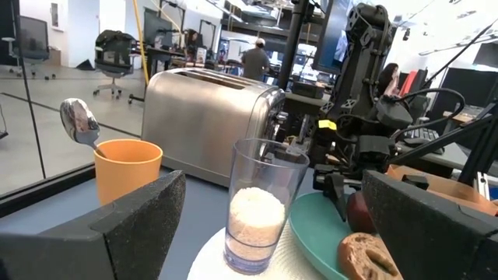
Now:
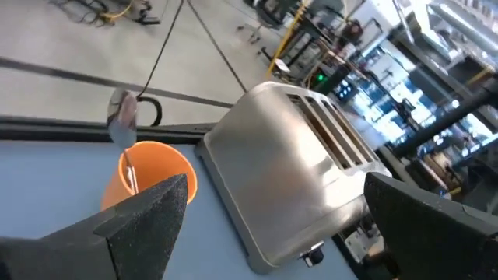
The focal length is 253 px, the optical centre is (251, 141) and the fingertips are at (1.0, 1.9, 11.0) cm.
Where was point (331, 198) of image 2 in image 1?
[245, 106]
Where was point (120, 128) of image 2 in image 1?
[82, 133]
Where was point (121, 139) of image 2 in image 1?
[87, 139]
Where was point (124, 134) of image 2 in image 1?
[88, 136]
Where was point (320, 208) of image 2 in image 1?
[245, 117]
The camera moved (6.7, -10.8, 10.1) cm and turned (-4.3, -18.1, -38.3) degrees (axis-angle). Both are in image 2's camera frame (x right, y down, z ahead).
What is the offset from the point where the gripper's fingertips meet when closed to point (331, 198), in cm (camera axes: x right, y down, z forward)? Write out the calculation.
Same point in image 1: (245, 106)
Lens distortion: small
With the camera's turn undone = (245, 106) rotated by (4.3, 18.1, 38.3) degrees = (353, 116)
Parallax in y = 116 − 198 = -82 px
Pixels from centre = 116 − 141 = -25 px
Depth = (focal length × move down − pixels from centre × move ahead) / parallax = (253 × (-10.8) − (-25) × 10.1) / (-82) = (-2732.4 − (-252.5)) / (-82) = -2479.9 / (-82) = 30.2 cm
Right of the camera ≈ 9.7 cm
Down from the camera ≈ 6.9 cm
From the fingertips = (right, down, depth) − fingertips = (9.7, 6.9, 30.2) − (1.0, 1.9, 11.0) = (8.7, 5.0, 19.2) cm
Between the fingers? no
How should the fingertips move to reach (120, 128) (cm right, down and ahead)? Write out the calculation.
Same point in image 1: (82, 133)
Lens distortion: small
With the camera's turn undone = (82, 133) rotated by (4.3, 18.1, 38.3) degrees = (214, 49)
Parallax in x = 214 − 120 = 94 px
Pixels from centre = 214 − 251 = -37 px
Depth = (focal length × move right − pixels from centre × move ahead) / parallax = (253 × 6.7 − (-37) × 10.1) / 94 = (1695.1 − (-373.7)) / 94 = 2068.8 / 94 = 22.0 cm
Right of the camera = (x − centre x) × depth / focal length = (120 − 251) × 22.0 / 253 = -11.4 cm
Down from the camera = (y − centre y) × depth / focal length = (128 − 141) × 22.0 / 253 = -1.1 cm
From the fingertips = (right, down, depth) − fingertips = (-11.4, -1.1, 22.0) − (1.0, 1.9, 11.0) = (-12.4, -3.0, 11.0) cm
Between the fingers? no
